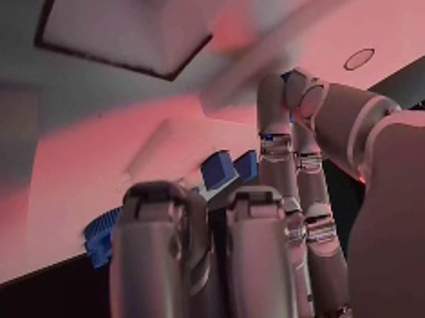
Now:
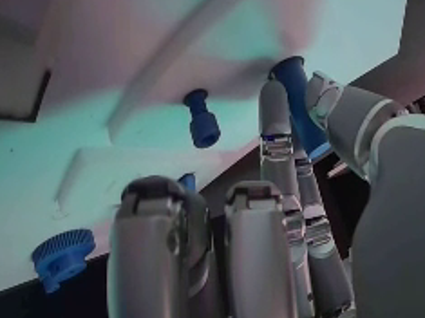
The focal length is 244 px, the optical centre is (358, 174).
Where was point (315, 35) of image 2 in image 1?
[386, 31]
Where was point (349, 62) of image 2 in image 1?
[399, 55]
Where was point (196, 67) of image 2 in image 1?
[295, 52]
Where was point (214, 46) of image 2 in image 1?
[315, 35]
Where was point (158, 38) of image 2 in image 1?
[271, 24]
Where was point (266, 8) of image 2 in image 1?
[362, 8]
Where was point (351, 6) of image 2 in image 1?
[416, 8]
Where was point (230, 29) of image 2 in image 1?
[332, 23]
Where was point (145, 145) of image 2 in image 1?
[226, 121]
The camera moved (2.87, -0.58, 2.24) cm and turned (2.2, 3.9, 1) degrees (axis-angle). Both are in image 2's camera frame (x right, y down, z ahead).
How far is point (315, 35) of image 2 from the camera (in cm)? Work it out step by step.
Same point in image 1: (386, 31)
Lens distortion: too large to triangulate
Depth ≈ 12.0 cm
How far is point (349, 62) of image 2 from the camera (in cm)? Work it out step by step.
Same point in image 1: (399, 55)
Lens distortion: too large to triangulate
Depth ≈ 18.1 cm
